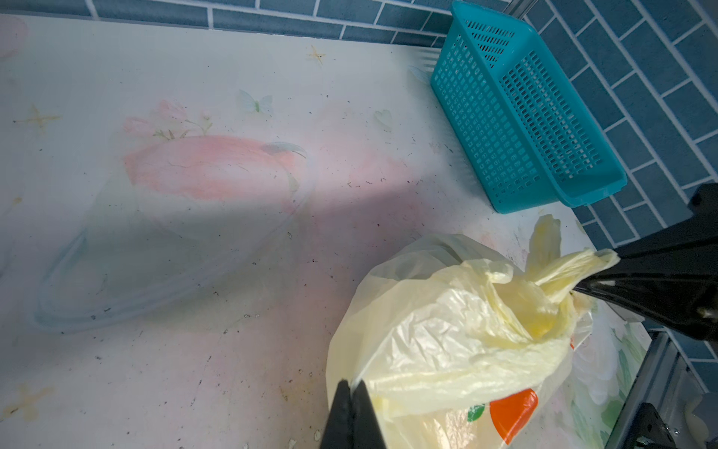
Question: Point (267, 193) and point (431, 65): how much farther off is the second one?
a. 238 millimeters b. 525 millimeters c. 353 millimeters
Answer: a

Question: Point (236, 15) and point (362, 24): how much farther off is the second one?
a. 64 millimeters b. 102 millimeters
Answer: b

Question: Point (312, 210) and point (497, 84): how much farther off is the second one?
a. 69 millimeters b. 190 millimeters c. 315 millimeters d. 115 millimeters
Answer: a

